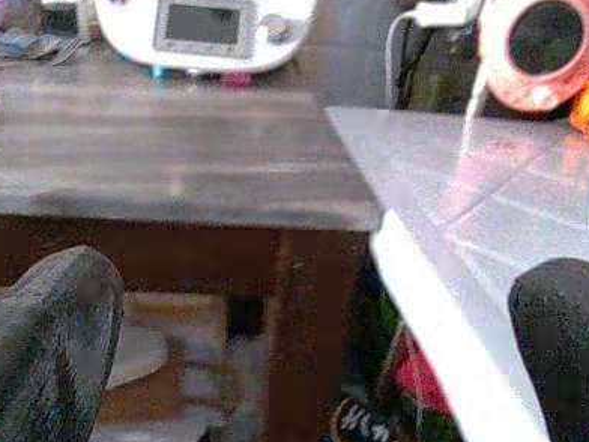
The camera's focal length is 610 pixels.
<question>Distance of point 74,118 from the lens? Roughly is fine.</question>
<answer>56 cm.</answer>
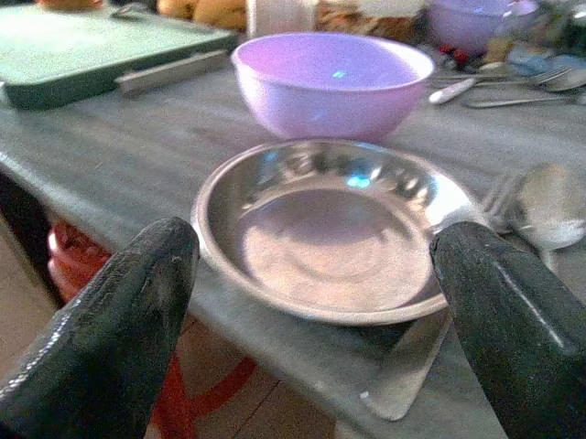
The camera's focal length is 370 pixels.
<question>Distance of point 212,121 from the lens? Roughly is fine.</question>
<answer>31 cm.</answer>
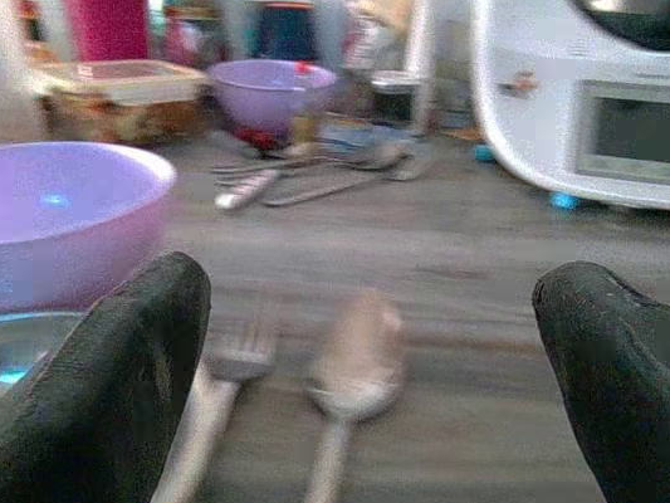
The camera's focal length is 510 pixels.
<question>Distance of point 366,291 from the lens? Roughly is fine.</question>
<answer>28 cm.</answer>
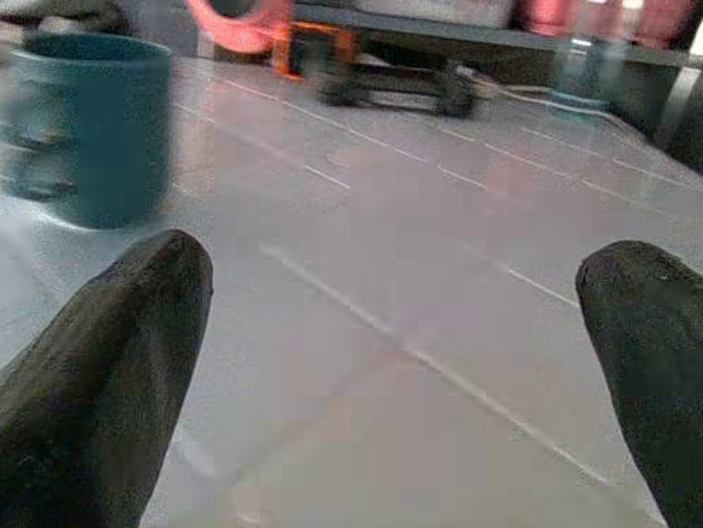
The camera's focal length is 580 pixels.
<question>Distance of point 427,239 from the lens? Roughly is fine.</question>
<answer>35 cm.</answer>
